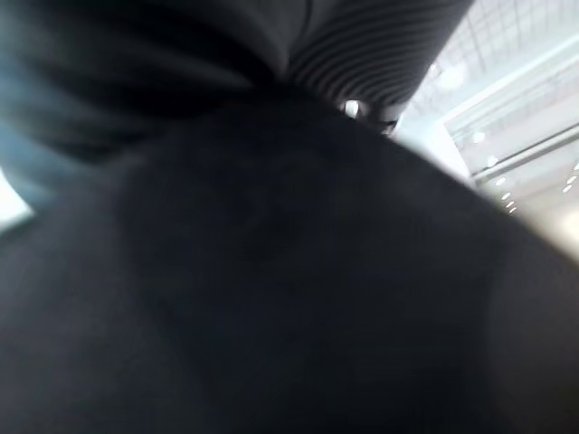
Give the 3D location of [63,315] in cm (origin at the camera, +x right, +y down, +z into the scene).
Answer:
(-3.4, 1.4, 4.7)

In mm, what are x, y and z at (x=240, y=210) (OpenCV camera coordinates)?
(-7, -4, 56)

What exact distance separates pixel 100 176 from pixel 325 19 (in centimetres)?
6.1

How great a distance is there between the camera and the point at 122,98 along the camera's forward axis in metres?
0.06

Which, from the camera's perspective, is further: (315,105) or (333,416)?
(315,105)

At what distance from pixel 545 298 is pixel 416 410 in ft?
0.09

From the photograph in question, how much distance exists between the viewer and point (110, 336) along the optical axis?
4.5 cm

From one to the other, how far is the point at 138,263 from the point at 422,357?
4.9 centimetres

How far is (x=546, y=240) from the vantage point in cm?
5.1

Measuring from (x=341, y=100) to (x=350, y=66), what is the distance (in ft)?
0.04

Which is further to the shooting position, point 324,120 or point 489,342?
point 324,120

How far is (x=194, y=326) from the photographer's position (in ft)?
0.15

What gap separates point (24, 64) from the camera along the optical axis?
0.06 metres

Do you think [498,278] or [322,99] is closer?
[498,278]

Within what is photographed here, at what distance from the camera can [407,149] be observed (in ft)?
0.20

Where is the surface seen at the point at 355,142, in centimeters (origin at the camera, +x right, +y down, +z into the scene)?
(1.7, -1.9, 6.3)

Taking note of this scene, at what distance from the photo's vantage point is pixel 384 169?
60 millimetres

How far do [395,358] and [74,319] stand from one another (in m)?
0.05

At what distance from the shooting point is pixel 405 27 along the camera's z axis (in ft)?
0.24

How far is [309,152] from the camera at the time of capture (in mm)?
62

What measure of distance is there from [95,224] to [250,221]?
3.0 centimetres
